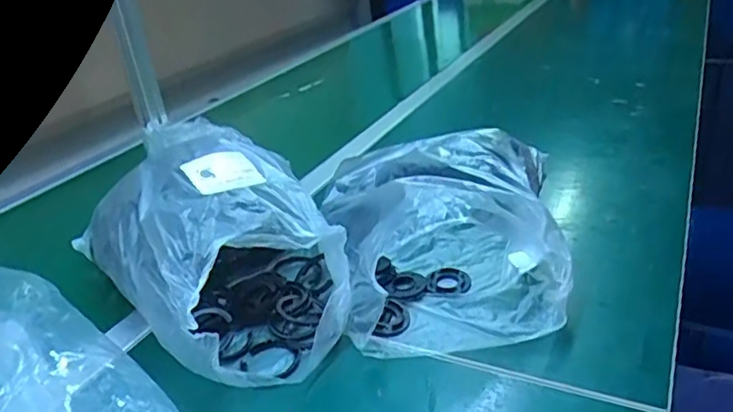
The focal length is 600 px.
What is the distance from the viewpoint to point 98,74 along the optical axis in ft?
5.421

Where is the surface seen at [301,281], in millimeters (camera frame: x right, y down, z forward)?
(-66, 77, 608)

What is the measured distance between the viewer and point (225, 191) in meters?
0.547

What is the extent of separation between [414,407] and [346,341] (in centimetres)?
9.1

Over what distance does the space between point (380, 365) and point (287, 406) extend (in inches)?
3.26

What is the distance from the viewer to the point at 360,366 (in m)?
0.490

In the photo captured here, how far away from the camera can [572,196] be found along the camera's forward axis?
0.696 m

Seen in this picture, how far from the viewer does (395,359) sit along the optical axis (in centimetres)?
49.7

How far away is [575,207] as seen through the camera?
0.678 m

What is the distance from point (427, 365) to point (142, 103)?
0.807m

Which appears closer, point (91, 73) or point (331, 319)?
point (331, 319)

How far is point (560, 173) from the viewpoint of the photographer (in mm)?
744

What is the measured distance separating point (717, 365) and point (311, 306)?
0.622 metres

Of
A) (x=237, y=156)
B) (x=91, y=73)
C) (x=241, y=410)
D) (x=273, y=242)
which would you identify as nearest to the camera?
(x=241, y=410)

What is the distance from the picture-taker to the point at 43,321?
0.532 meters

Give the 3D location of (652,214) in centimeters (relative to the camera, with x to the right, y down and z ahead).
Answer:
(33.2, 1.0, 69.1)

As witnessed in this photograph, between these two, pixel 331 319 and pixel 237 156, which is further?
pixel 237 156

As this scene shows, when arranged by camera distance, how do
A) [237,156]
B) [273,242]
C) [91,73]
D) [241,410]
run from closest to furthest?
[241,410]
[273,242]
[237,156]
[91,73]

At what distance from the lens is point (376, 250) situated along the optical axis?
19.86 inches

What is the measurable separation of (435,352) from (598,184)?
345mm

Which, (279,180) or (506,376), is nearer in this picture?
(506,376)

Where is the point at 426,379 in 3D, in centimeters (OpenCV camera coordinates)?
(4.8, 13.8, 47.4)

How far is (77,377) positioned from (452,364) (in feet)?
0.916
